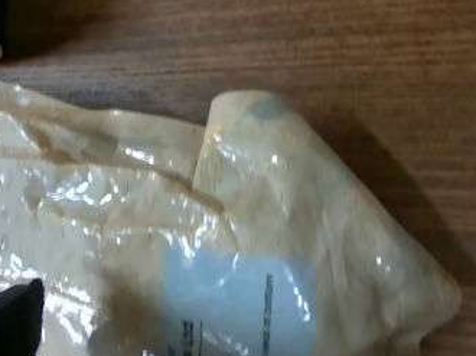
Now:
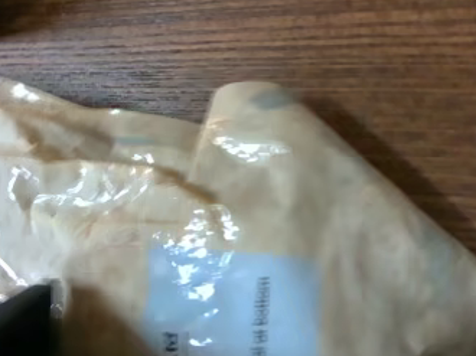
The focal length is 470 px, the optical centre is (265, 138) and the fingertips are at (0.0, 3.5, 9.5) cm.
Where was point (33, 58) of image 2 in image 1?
[43, 80]
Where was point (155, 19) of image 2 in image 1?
[150, 46]
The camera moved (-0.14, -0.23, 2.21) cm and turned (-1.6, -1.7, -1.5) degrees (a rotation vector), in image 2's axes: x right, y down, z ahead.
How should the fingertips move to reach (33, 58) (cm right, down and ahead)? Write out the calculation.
In image 1: (43, 80)
Lens distortion: small
Corrected for the turn = (43, 80) rotated by (1.6, 1.7, 1.5) degrees = (61, 62)
Parallax in x = 61 − 33 = 28 px
Pixels from centre = 61 − 265 = -204 px
Depth = (focal length × move right − pixels from centre × move ahead) / parallax = (470 × (-0.14) − (-204) × 2.21) / 28 = (-65.8 − (-450.84)) / 28 = 385.04 / 28 = 13.8 cm
Right of the camera = (x − centre x) × depth / focal length = (33 − 265) × 13.8 / 470 = -6.8 cm
Down from the camera = (y − centre y) × depth / focal length = (58 − 138) × 13.8 / 470 = -2.3 cm
Offset = (right, down, depth) − fingertips = (-6.8, -2.3, 13.8) − (0.0, 3.5, 9.5) = (-6.8, -5.8, 4.3) cm
Would closing now pinch that exact spot? no
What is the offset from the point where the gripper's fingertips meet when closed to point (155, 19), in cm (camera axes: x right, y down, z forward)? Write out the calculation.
In image 1: (150, 46)
Lens distortion: small
Corrected for the turn = (150, 46) rotated by (1.6, 1.7, 1.5) degrees = (167, 30)
Parallax in x = 167 − 155 = 12 px
Pixels from centre = 167 − 265 = -98 px
Depth = (focal length × move right − pixels from centre × move ahead) / parallax = (470 × (-0.14) − (-98) × 2.21) / 12 = (-65.8 − (-216.58)) / 12 = 150.78 / 12 = 12.6 cm
Right of the camera = (x − centre x) × depth / focal length = (155 − 265) × 12.6 / 470 = -2.9 cm
Down from the camera = (y − centre y) × depth / focal length = (19 − 138) × 12.6 / 470 = -3.2 cm
Offset = (right, down, depth) − fingertips = (-2.9, -3.2, 12.6) − (0.0, 3.5, 9.5) = (-2.9, -6.7, 3.1) cm
Would closing now pinch that exact spot? no
